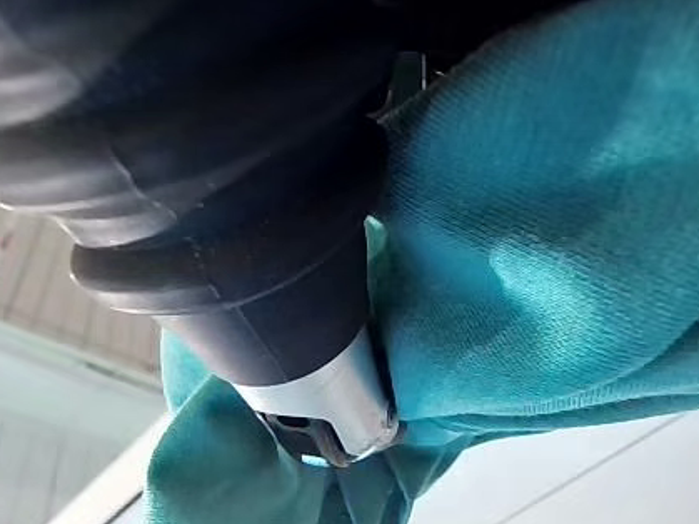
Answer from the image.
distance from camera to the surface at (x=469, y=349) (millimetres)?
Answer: 73 mm
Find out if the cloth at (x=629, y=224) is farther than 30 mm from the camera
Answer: yes
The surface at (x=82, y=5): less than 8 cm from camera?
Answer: yes
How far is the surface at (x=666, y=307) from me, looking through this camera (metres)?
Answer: 0.064 m
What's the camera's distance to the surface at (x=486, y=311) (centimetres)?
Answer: 6.8 cm
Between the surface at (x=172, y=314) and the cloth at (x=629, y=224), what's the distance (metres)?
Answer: 0.060 m
